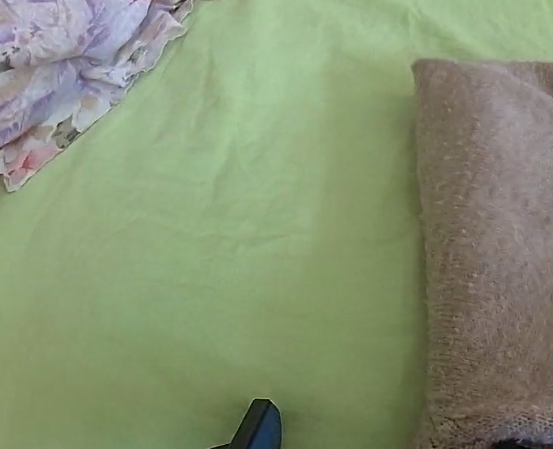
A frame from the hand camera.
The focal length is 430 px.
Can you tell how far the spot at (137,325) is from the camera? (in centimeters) 14.9 cm
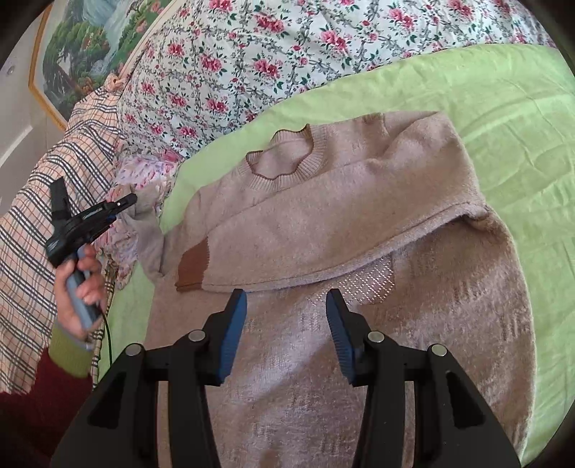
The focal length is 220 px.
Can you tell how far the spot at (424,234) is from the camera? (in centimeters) 14.1 cm
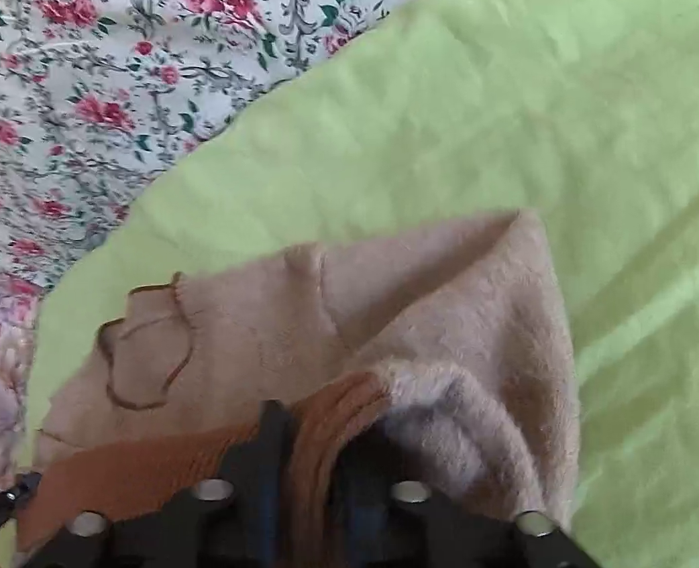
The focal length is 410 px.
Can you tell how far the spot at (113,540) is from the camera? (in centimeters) 5.9 cm
